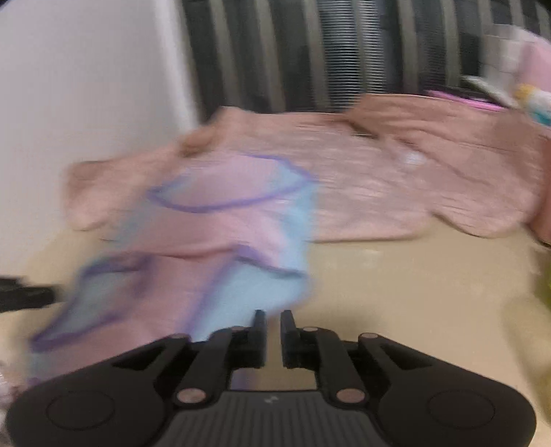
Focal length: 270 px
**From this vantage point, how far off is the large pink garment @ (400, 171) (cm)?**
Approx. 40.8 centimeters

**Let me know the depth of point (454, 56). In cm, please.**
Approx. 53.3 centimeters

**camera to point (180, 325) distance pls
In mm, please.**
Approx. 216 millimeters

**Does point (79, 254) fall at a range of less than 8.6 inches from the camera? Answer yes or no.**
No

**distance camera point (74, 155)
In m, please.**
Approx. 0.507 meters

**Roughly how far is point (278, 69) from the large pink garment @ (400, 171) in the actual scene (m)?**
Approx. 0.514 meters

